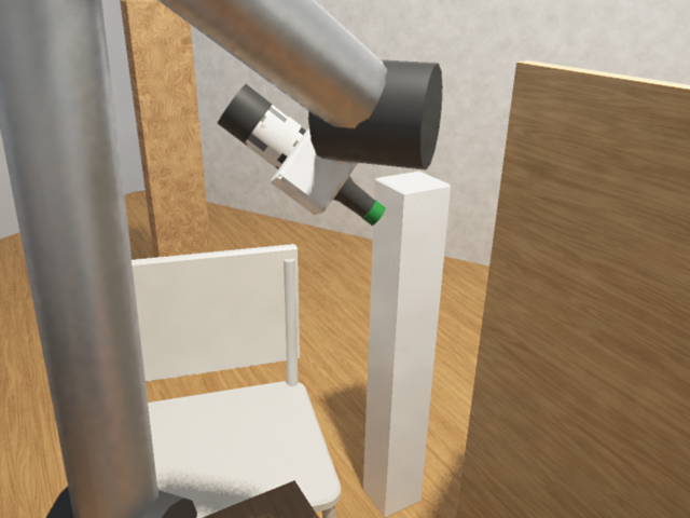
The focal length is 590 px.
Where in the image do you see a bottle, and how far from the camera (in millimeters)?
(279, 141), 704 millimeters

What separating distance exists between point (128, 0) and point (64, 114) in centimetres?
173.3

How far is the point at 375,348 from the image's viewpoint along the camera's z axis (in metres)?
1.56

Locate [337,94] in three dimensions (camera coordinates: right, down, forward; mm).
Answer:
(-5, -118, 423)

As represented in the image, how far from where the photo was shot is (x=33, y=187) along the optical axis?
33.9cm

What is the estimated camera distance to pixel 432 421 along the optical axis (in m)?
2.11

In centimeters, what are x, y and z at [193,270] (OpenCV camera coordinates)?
(-34.5, 2.6, 134.3)

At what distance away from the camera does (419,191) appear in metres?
1.32

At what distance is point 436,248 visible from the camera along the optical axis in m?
1.42

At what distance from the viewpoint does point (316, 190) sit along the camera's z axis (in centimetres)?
58.8

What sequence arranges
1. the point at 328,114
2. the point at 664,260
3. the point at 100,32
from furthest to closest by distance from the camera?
the point at 664,260, the point at 328,114, the point at 100,32

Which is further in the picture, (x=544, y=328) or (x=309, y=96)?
(x=544, y=328)

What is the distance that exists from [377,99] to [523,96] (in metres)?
0.30

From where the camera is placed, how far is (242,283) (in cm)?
139.0

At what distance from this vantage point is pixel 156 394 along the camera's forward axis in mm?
2225

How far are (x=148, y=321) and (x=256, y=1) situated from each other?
1.12 meters

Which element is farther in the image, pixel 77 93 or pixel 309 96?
pixel 309 96

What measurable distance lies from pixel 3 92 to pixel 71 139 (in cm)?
4.1
